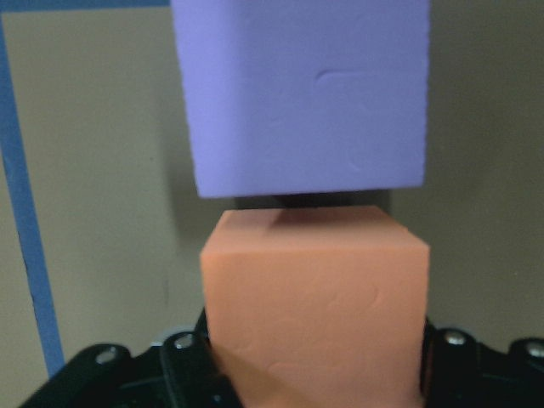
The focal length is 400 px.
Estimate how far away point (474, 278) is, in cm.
17.9
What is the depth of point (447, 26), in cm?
15.1
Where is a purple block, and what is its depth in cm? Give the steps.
Pixel: (307, 89)
Opposite edges: (185, 98), (425, 98)
Apparent size = 425 - 185 = 240 px
Real size: about 6.0 cm
Depth = focal length * real size / apparent size = 400 * 6.0 / 240 = 10.0 cm
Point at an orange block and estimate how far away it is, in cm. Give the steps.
Pixel: (316, 291)
Opposite edges: (206, 307), (425, 307)
Apparent size = 425 - 206 = 219 px
Real size: about 6.0 cm
Depth = focal length * real size / apparent size = 400 * 6.0 / 219 = 11.0 cm
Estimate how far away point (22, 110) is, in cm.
16.4
